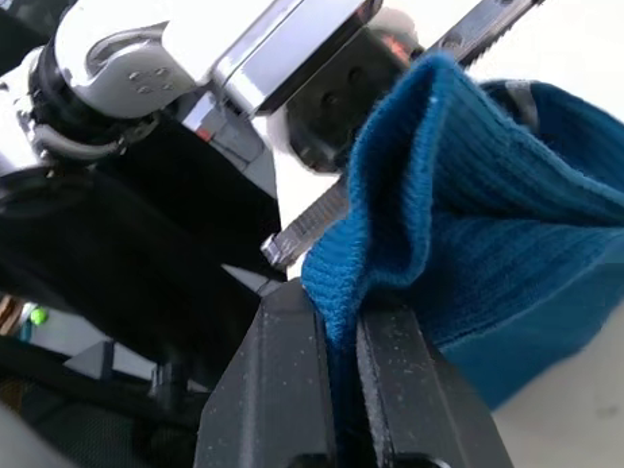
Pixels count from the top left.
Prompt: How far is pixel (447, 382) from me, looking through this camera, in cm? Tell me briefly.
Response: From where the picture was taken, pixel (447, 382) is about 6.6 cm away.

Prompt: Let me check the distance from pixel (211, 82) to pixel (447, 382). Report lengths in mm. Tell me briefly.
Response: A straight line from pixel (211, 82) to pixel (447, 382) would be 91 mm long.

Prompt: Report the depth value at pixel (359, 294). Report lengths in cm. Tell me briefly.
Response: The distance from the camera to pixel (359, 294) is 7.4 cm.

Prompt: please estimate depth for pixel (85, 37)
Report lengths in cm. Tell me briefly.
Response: Relative to the camera, pixel (85, 37) sits at a depth of 20.1 cm.

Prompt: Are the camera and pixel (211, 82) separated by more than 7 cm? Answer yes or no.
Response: Yes

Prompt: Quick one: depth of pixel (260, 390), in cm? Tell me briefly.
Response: The range from the camera to pixel (260, 390) is 6.1 cm.

